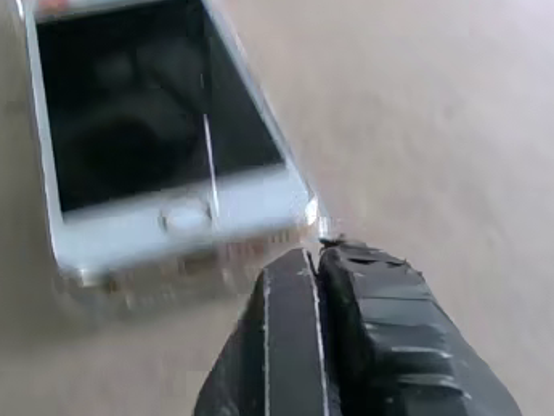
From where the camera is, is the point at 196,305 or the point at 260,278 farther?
the point at 196,305

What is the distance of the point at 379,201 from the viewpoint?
0.153m

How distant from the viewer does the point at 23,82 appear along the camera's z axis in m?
0.180

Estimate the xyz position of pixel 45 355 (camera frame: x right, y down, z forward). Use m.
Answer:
(-0.047, 0.030, 0.127)

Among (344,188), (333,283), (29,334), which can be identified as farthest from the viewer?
(344,188)

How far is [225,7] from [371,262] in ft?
0.459

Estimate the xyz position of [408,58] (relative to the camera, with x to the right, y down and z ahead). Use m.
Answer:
(0.039, -0.044, 0.189)

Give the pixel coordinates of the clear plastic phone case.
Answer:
[126,296]

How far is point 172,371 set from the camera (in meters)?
0.126

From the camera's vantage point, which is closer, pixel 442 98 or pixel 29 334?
pixel 29 334

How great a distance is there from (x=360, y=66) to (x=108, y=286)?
0.098 m

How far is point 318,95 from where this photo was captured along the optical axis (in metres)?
0.176

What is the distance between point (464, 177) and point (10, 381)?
0.114 m

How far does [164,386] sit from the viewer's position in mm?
124

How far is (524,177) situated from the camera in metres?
0.159

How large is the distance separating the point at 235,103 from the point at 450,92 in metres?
0.061

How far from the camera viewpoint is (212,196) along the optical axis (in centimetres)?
14.2

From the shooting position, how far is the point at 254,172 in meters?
0.147
